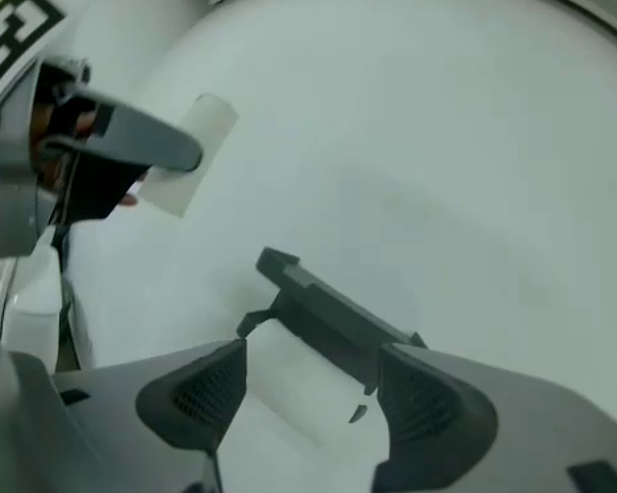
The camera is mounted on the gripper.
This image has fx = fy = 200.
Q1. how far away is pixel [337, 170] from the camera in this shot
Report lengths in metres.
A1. 0.260 metres

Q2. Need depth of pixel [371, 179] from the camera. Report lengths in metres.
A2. 0.240 metres

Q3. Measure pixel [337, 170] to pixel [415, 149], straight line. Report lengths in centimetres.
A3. 10.9 centimetres

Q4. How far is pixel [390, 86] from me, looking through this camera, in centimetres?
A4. 25.4 centimetres

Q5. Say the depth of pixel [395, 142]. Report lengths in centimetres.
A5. 23.6 centimetres

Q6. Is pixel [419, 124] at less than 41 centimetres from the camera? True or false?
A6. true

